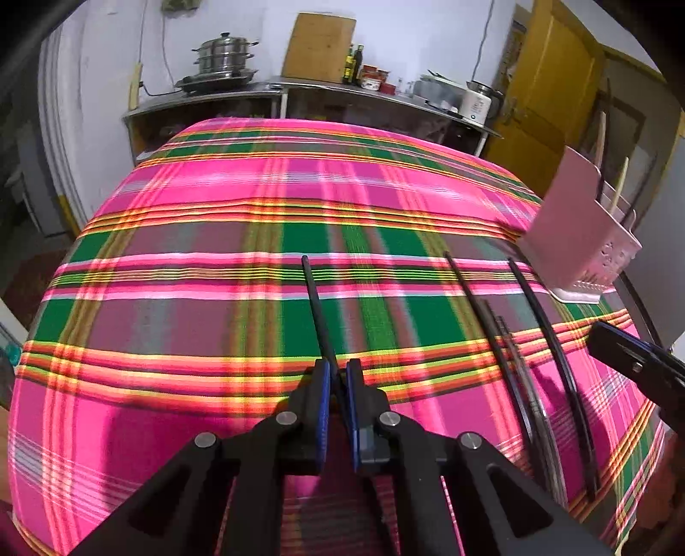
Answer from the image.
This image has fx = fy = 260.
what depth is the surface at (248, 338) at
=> Estimated at 13.3 cm.
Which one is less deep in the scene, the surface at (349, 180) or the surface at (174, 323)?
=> The surface at (174, 323) is closest.
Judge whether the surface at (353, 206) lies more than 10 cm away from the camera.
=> Yes
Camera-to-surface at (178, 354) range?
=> The depth is 11.8 cm.
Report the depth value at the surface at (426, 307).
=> I'd estimate 16.7 cm.
